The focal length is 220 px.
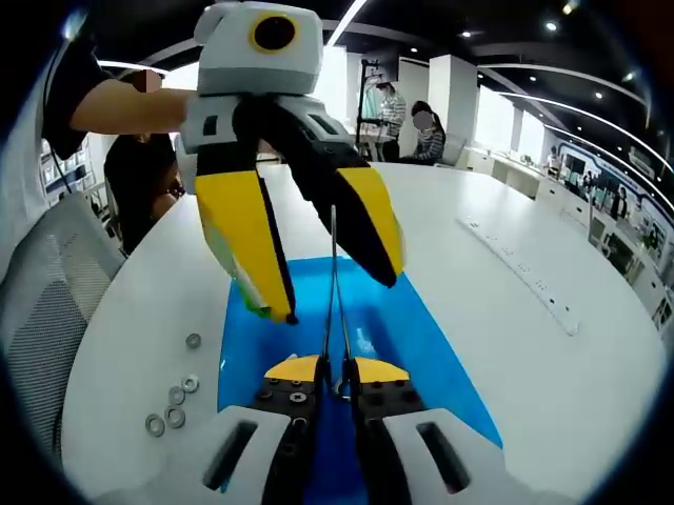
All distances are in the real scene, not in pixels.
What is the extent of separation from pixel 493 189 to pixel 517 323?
2.105 ft

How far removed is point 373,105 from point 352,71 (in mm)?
2555

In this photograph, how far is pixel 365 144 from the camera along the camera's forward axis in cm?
204.8

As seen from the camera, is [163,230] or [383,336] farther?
[163,230]

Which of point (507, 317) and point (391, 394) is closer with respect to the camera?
point (391, 394)

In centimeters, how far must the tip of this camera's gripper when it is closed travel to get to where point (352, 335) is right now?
4.6

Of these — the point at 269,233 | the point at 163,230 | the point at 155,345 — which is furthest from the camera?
the point at 163,230

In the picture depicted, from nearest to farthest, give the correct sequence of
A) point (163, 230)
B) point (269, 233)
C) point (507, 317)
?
point (269, 233) → point (507, 317) → point (163, 230)

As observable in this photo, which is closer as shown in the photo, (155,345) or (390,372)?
(390,372)

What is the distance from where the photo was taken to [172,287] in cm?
20.3

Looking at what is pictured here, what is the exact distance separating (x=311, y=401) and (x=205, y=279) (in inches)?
8.07

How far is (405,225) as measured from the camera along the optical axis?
335 mm

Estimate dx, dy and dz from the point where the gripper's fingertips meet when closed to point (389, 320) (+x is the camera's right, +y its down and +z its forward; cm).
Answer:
(3.6, -1.3, 4.3)

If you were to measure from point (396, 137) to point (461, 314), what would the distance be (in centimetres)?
242.8

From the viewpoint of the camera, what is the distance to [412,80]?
3.010m

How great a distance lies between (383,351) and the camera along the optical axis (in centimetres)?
15.7

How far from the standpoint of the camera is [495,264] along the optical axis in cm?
25.8

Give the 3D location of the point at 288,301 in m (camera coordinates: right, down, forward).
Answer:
(-0.015, 0.013, 0.063)

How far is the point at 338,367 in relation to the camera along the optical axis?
14.6cm

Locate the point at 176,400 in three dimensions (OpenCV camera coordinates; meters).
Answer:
(-0.120, 0.106, 0.107)

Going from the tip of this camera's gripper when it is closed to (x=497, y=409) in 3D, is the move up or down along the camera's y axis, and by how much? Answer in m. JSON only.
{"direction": "down", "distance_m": 0.054}

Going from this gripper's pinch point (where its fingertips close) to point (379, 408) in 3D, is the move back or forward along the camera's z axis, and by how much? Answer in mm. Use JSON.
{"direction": "back", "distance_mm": 63}

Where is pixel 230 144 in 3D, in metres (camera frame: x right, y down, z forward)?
(-0.041, -0.044, 0.070)

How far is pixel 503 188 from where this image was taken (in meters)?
0.665

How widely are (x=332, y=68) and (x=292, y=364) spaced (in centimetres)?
441.3

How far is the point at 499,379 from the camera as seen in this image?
12.8cm

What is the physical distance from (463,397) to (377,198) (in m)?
0.107
